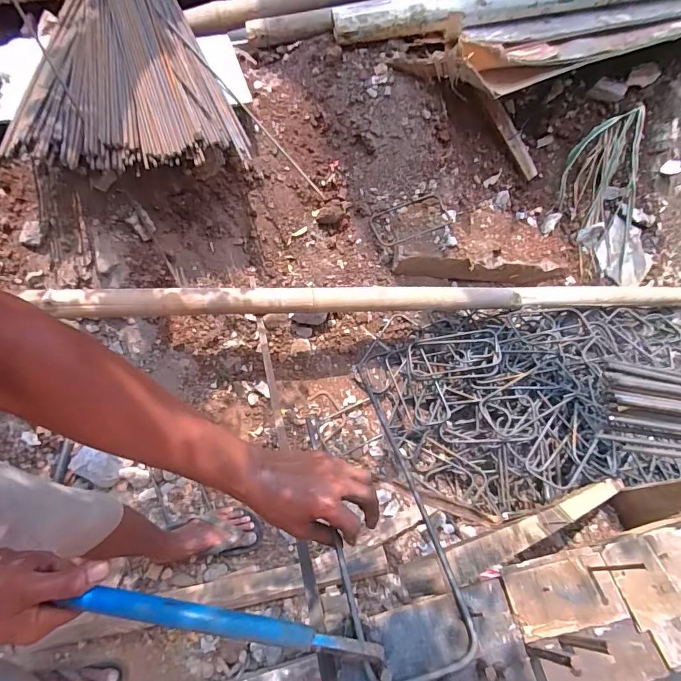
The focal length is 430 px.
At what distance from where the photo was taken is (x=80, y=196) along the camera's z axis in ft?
3.655

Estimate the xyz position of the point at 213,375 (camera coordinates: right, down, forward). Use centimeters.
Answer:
(-37.8, 10.4, 126.9)

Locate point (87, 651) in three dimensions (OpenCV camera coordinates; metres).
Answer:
(-0.617, 0.757, 1.035)

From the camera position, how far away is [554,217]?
1.558 meters

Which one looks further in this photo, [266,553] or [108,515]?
[266,553]

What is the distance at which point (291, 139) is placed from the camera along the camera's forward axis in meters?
1.324

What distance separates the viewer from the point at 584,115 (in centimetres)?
151.6

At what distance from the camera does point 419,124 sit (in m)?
1.368

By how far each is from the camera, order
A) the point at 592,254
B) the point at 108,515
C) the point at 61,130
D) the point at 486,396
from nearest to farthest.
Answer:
1. the point at 108,515
2. the point at 61,130
3. the point at 486,396
4. the point at 592,254

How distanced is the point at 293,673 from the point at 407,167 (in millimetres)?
1438

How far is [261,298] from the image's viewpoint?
109.1 cm

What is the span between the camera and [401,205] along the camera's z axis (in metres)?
1.369

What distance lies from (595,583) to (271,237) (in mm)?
1183

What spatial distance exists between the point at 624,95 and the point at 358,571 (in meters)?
1.786

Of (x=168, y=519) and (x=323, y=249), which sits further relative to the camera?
(x=323, y=249)

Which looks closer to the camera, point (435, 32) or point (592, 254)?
point (435, 32)

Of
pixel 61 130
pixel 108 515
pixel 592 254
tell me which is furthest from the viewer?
pixel 592 254

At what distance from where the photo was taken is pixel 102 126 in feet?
3.504

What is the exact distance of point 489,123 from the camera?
56.68 inches

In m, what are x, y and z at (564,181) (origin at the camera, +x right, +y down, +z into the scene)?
(0.828, -0.588, 1.570)

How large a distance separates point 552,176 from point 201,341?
1.379 m

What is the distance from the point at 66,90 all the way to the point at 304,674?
1.524 metres

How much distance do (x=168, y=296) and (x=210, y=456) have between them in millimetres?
739
